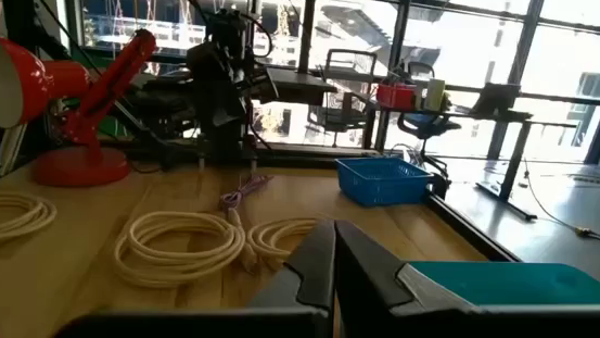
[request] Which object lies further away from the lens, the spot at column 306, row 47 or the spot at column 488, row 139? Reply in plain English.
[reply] Seen from the camera, of the spot at column 306, row 47 and the spot at column 488, row 139 the further one is the spot at column 488, row 139.
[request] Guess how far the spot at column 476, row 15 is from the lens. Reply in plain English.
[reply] The distance from the camera to the spot at column 476, row 15 comes out to 3.54 meters.
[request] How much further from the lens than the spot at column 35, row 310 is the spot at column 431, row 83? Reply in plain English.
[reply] The depth of the spot at column 431, row 83 minus the depth of the spot at column 35, row 310 comes out to 2.12 meters.
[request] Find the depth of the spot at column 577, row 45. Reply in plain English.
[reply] Looking through the camera, the spot at column 577, row 45 is about 3.74 meters away.
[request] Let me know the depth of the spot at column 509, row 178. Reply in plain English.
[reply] Seen from the camera, the spot at column 509, row 178 lies at a depth of 3.10 meters.
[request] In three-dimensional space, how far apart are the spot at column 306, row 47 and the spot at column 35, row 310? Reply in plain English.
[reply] As the crow flies, the spot at column 306, row 47 to the spot at column 35, row 310 is 1.40 meters.
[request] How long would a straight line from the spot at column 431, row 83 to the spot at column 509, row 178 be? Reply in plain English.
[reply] Going straight from the spot at column 431, row 83 to the spot at column 509, row 178 covers 1.35 meters.
